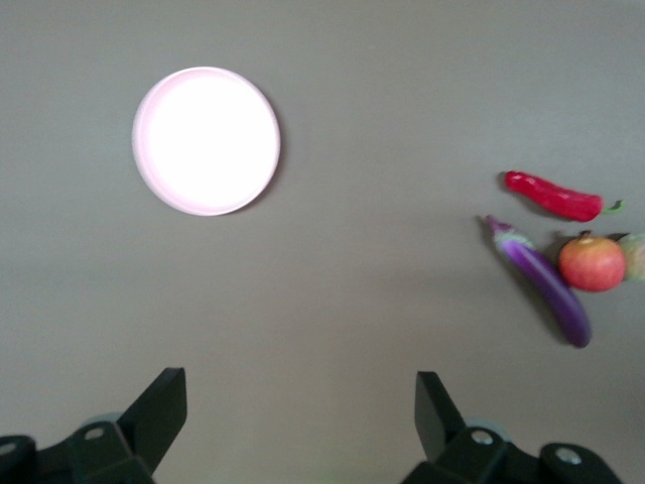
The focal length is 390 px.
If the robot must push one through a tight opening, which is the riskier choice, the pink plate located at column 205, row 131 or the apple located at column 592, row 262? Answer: The pink plate
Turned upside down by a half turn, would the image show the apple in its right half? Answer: No
